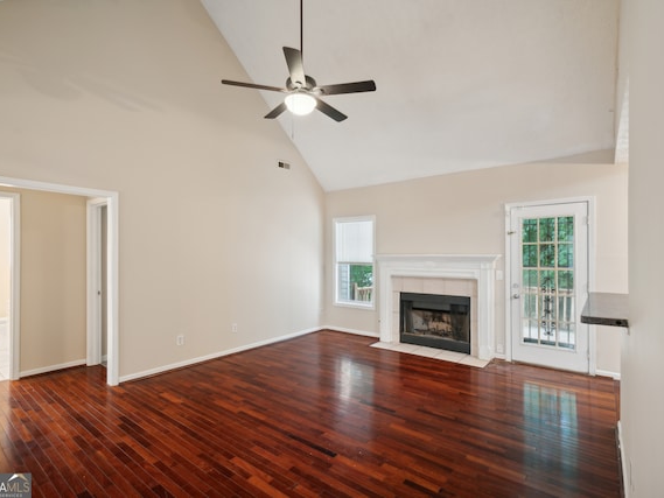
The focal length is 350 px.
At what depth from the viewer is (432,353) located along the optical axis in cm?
517

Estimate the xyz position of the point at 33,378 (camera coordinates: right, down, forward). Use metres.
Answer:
(-3.65, 1.58, 4.24)

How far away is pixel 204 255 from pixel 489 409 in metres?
3.92

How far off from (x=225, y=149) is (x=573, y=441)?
17.0ft

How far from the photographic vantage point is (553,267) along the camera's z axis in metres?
4.50

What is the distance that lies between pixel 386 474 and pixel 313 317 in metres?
4.35

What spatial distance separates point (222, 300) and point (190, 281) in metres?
0.58

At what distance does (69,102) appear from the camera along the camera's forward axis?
12.0 feet

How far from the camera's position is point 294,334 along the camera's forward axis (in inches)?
245

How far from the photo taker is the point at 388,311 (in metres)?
5.91

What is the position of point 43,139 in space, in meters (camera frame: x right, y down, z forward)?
(-2.90, -1.10, 3.49)

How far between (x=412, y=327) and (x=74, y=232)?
17.0 feet

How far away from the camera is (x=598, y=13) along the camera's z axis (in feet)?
9.99

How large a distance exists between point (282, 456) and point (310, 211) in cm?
466

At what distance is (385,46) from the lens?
13.2 ft

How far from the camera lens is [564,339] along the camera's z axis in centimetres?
445

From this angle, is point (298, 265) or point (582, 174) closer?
point (582, 174)

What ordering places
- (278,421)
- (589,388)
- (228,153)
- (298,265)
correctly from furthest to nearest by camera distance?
(298,265), (228,153), (589,388), (278,421)

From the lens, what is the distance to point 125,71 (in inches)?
161

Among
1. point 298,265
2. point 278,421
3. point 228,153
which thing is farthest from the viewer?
point 298,265

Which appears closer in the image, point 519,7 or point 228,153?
point 519,7

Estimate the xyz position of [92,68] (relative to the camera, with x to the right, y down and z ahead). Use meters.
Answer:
(-2.63, -1.99, 3.81)
